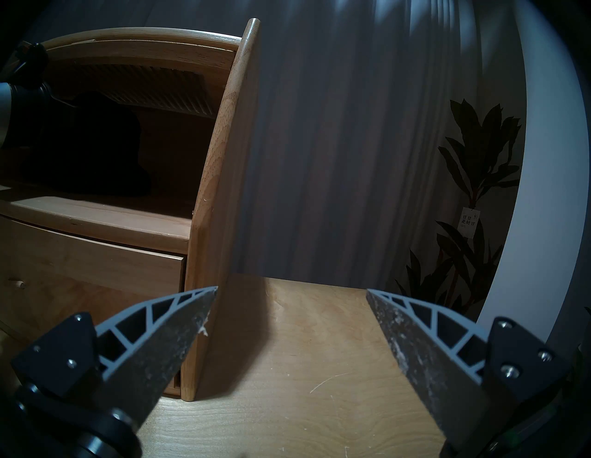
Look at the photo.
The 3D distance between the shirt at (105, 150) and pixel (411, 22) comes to 159.0 cm.
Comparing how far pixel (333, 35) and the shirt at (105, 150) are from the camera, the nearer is the shirt at (105, 150).
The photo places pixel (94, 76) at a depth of 21.9 cm.
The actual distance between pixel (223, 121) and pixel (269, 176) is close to 88.1 cm.
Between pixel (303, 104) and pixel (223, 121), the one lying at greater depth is pixel (303, 104).
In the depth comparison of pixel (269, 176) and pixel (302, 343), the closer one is pixel (302, 343).
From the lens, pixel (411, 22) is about 100.7 cm away.
